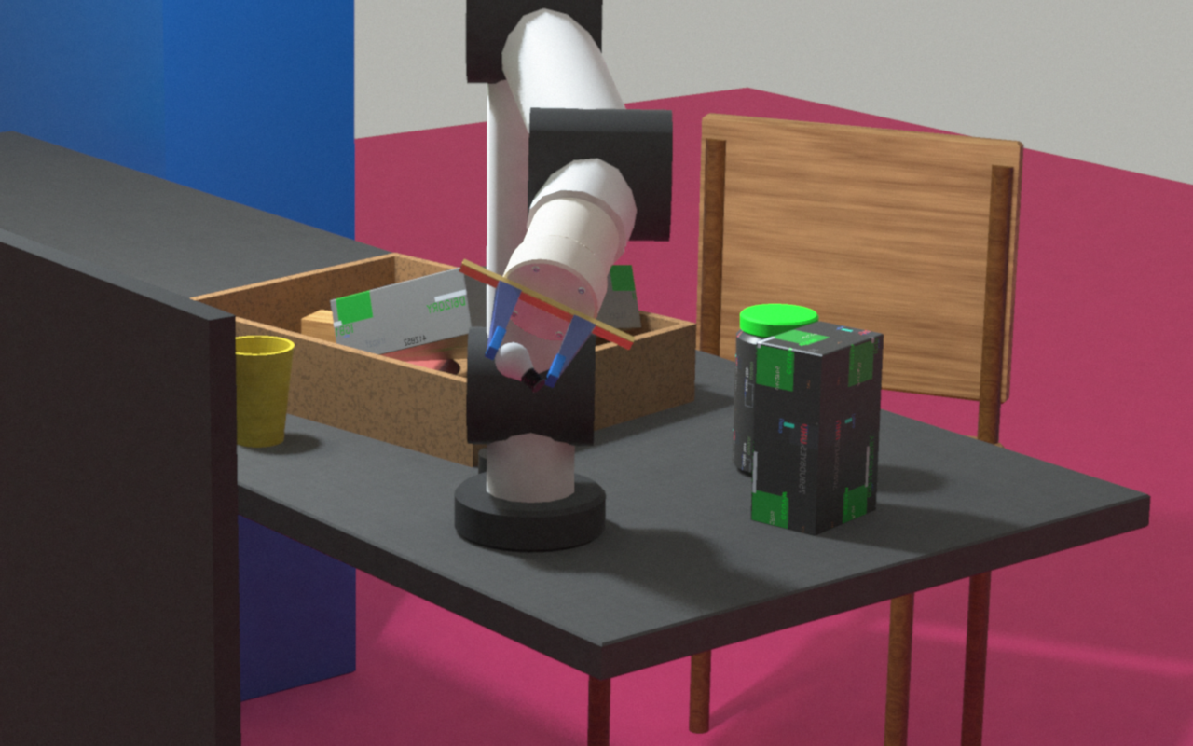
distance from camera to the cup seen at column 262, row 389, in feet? 8.7 ft
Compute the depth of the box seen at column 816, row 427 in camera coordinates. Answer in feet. 8.0 ft
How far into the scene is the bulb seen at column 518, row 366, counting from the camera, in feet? 6.6 ft
